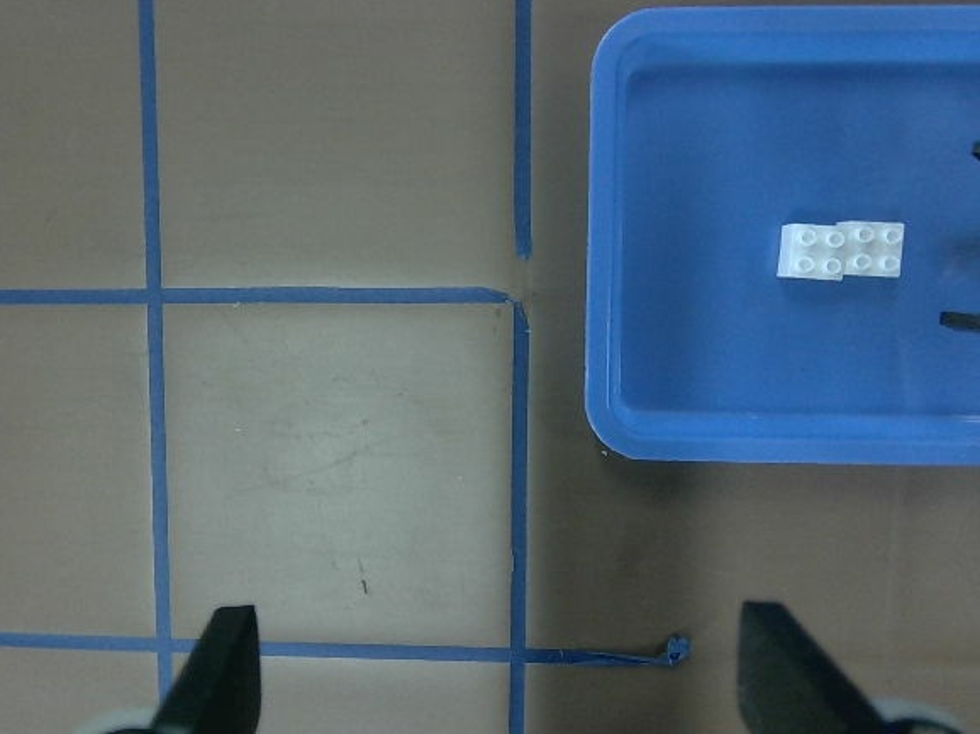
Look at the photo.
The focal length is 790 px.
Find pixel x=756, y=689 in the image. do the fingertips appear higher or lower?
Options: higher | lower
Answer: higher
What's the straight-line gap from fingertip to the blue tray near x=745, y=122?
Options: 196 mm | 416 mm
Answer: 416 mm
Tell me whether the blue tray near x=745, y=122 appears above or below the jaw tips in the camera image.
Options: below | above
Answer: above
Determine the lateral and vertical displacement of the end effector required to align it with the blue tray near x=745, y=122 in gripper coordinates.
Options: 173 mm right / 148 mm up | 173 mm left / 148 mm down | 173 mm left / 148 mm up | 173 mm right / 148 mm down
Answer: 173 mm right / 148 mm up
